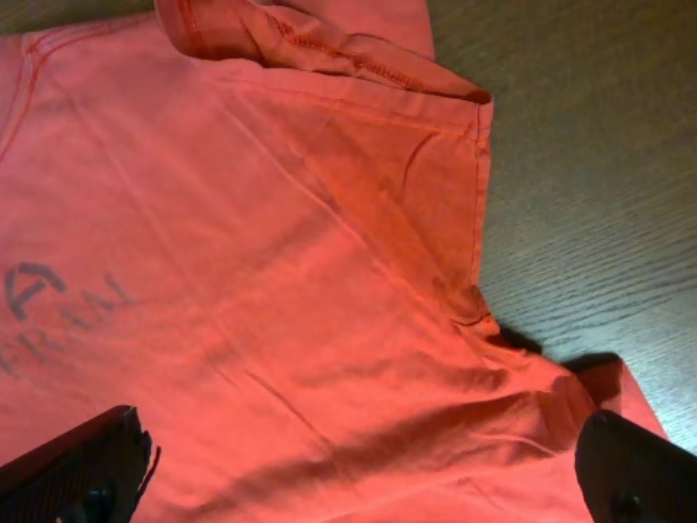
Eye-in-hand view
Q: The spot at (606, 153) is how far from the camera (cm)? Just the number.
A: 25.9
Q: From where this photo was taken, how far away is the spot at (276, 497) (cm)? Just the number.
A: 31.4
Q: Is the spot at (337, 108) more remote from the camera than the spot at (66, 339)? Reply YES or NO.
A: NO
Q: What's the distance from my viewpoint to the spot at (206, 192) (cm)? Just the number.
A: 27.5
Q: Can you measure the spot at (606, 153) to the spot at (466, 109) (cm)? Just the number.
A: 8.2
Q: the depth at the spot at (452, 392) (cm)? Just the number.
A: 29.3
Q: Find the depth of the spot at (466, 109). Measure in cm. Just the number.
A: 25.7
